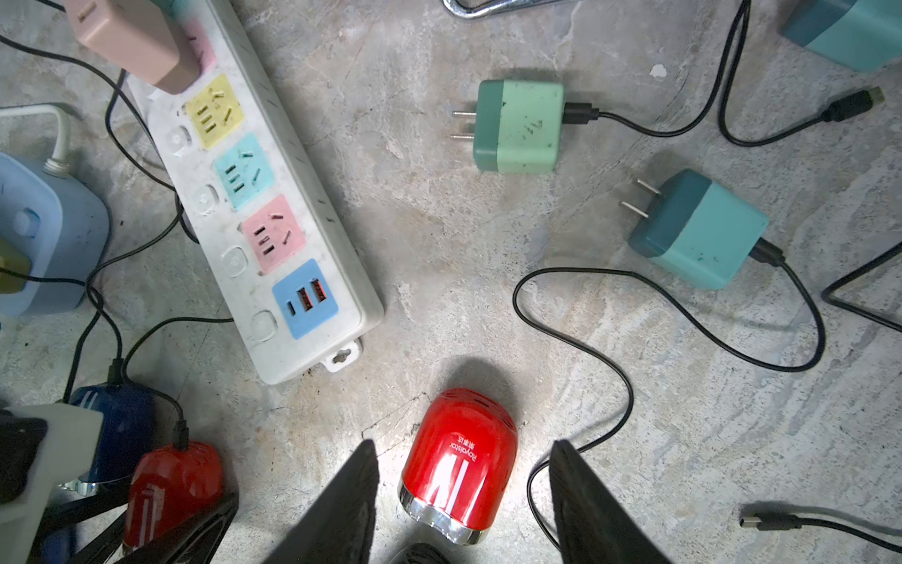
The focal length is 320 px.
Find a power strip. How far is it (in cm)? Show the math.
Position in the image: (296, 286)
Endpoints: (187, 213), (307, 158)
Size in the image = √((307 - 187)² + (213 - 158)²) = 132 px
True size ≈ 8.2 cm
Depth = focal length × true size / size in the image = 320 × 8.2 / 132 = 19.9 cm
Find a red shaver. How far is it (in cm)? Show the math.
Position in the image: (458, 466)
Endpoints: (412, 447), (506, 483)
Size in the image = √((506 - 412)² + (483 - 447)²) = 101 px
True size ≈ 5.5 cm
Depth = focal length × true size / size in the image = 320 × 5.5 / 101 = 17.4 cm
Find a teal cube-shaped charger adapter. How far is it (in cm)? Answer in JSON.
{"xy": [700, 230], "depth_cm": 15.6}
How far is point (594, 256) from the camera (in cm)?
18.9
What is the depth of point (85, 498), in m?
0.202
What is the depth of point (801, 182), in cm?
17.2
